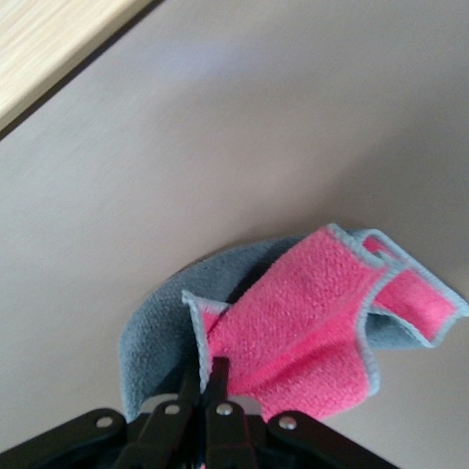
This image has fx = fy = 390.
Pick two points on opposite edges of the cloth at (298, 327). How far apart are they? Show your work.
Physical size ≈ 16.7 cm
Edge pixels: (121, 372), (451, 290)
Size in pixels = √((451 − 121)² + (372 − 290)²) = 340 px
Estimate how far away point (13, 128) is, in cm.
17.1
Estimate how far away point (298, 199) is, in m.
0.19
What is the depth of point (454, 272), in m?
0.20
